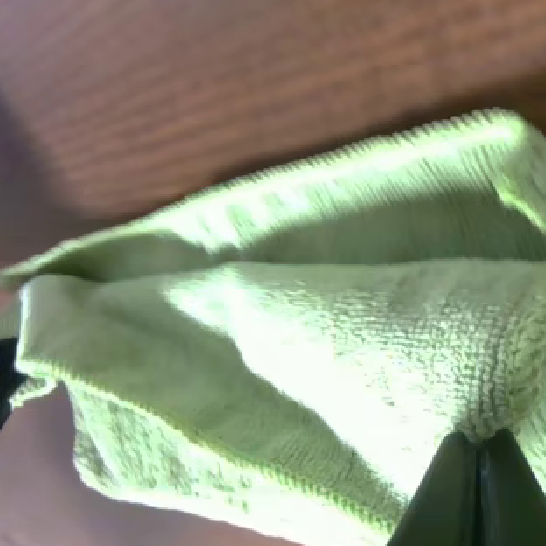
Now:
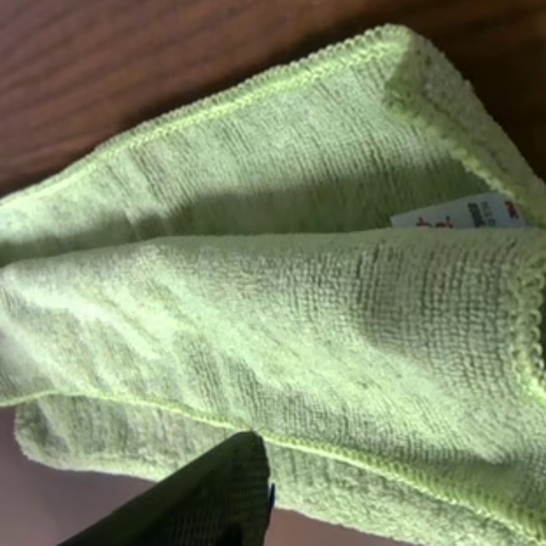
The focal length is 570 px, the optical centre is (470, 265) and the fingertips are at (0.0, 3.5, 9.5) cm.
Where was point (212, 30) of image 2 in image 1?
[314, 102]
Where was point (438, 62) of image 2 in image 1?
out of view
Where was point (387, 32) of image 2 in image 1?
[499, 118]
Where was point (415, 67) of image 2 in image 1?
[525, 156]
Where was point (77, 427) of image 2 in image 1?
[127, 466]
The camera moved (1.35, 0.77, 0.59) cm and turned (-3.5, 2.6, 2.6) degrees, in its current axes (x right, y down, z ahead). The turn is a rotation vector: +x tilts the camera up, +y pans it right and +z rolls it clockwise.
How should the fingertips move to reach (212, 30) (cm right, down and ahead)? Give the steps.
In image 1: (314, 102)
Lens distortion: small
With the camera's turn undone = (314, 102) rotated by (3.5, -2.6, -2.6) degrees = (274, 69)
Disparity in x = 274 − 212 = 62 px
Pixels from centre = 274 − 470 = -196 px
Depth = (focal length × move right − pixels from centre × move ahead) / disparity = (570 × 1.35 − (-196) × 0.59) / 62 = (769.5 − (-115.64)) / 62 = 885.14 / 62 = 14.3 cm
Right of the camera ≈ -6.6 cm
Down from the camera ≈ -6.0 cm
From the fingertips = (right, down, depth) − fingertips = (-6.6, -6.0, 14.3) − (0.0, 3.5, 9.5) = (-6.6, -9.5, 4.8) cm
Is that point where the fingertips would close? no
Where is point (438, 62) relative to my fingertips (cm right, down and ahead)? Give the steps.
In image 1: out of view, so can't triangulate
Depth ≈ 9.3 cm
Right of the camera = (x − centre x) × depth / focal length = (438 − 470) × 9.3 / 570 = -0.5 cm
Down from the camera = (y − centre y) × depth / focal length = (62 − 265) × 9.3 / 570 = -3.3 cm
From the fingertips = (right, down, depth) − fingertips = (-0.5, -3.3, 9.3) − (0.0, 3.5, 9.5) = (-0.5, -6.8, -0.2) cm
Is that point where the fingertips would close? no
